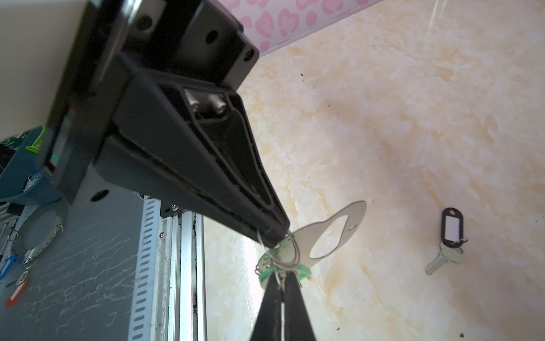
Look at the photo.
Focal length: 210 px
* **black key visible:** Yes.
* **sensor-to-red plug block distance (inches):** Not in the image.
